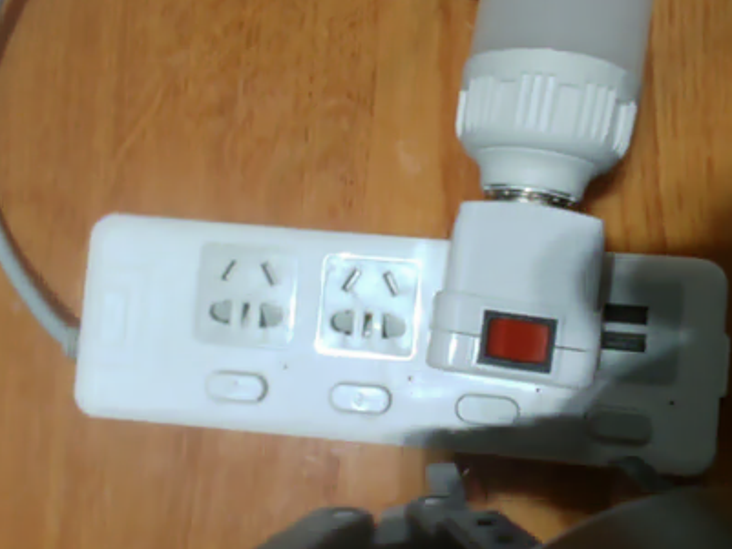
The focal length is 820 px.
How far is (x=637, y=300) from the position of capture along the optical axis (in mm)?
264

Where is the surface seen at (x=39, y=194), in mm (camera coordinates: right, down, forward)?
(-126, -31, 326)

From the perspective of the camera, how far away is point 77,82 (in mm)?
328

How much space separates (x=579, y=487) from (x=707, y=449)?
0.05 meters

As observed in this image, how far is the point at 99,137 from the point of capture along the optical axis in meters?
0.33

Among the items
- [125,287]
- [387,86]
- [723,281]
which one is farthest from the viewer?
[387,86]

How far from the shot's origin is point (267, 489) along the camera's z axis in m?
0.31

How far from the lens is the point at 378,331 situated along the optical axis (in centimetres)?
27.4

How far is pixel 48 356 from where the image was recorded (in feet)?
1.05

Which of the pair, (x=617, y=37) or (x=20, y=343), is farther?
(x=20, y=343)

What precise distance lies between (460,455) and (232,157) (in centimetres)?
14.1

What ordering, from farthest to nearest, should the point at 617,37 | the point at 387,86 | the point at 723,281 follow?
the point at 387,86, the point at 723,281, the point at 617,37

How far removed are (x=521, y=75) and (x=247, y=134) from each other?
136 mm

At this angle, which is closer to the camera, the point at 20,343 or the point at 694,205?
the point at 694,205

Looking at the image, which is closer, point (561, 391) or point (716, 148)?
point (561, 391)

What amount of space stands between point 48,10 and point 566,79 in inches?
8.66

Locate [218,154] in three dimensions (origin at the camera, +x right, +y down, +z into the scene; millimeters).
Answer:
(-56, -46, 318)

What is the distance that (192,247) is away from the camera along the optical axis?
28.3cm

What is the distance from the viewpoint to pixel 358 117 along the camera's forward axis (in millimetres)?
313

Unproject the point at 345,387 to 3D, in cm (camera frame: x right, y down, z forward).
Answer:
(-0.7, 3.8, 27.4)

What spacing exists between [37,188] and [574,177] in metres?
0.21

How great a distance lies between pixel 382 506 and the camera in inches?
11.81

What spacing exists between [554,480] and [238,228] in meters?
0.14
